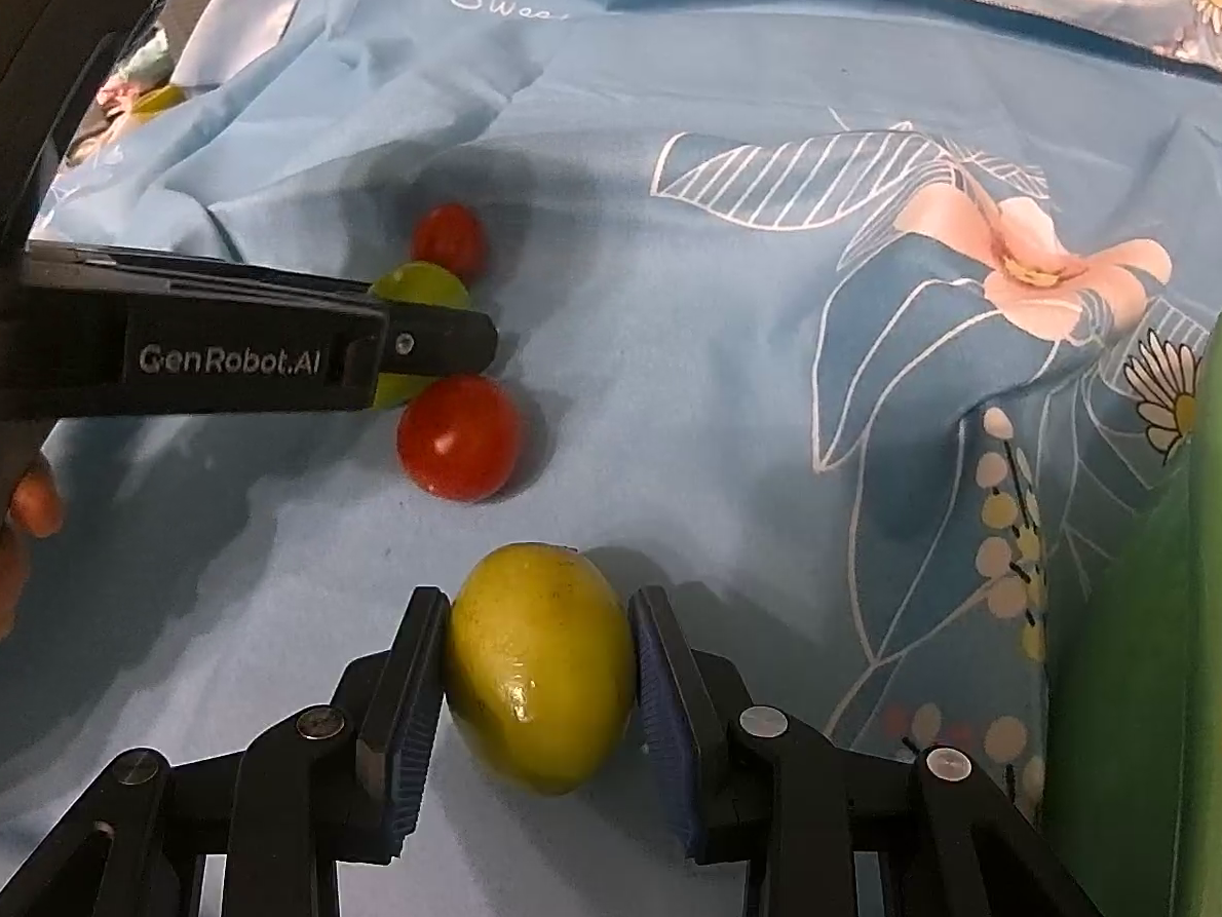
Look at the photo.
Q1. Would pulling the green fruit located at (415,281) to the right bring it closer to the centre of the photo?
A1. yes

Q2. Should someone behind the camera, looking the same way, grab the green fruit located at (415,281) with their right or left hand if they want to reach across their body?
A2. right

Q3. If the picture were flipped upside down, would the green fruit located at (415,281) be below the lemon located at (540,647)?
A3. yes

